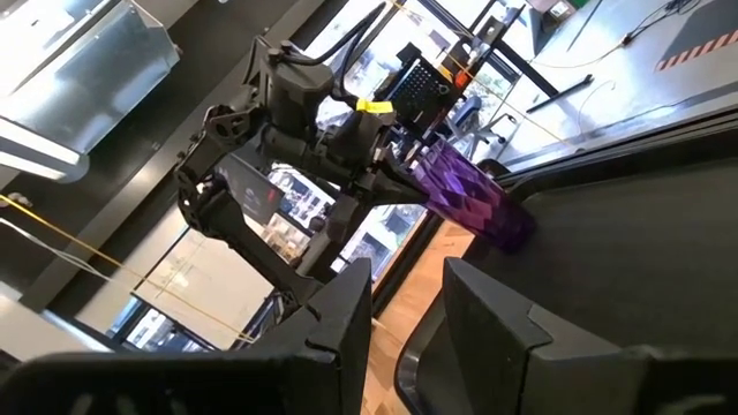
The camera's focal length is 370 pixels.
For the log: distance between the tray floor located at column 611, row 242 and the spot at column 571, row 158? 0.16 meters
In terms of distance to the camera, which is greater: the spot at column 414, row 66 or the tray floor located at column 611, row 242? The spot at column 414, row 66
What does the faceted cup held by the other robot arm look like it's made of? It looks like it's made of translucent purple plastic or glass.
Depth of the spot at column 571, row 158 from the viewer? 0.49 meters
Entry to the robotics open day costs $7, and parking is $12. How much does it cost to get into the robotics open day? $7
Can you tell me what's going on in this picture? A black robot arm holds a purple faceted cup at a dark tray in a workshop-like room, seen at a tilt with dark gripper fingers in the foreground.
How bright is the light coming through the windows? Very bright, partly washed out
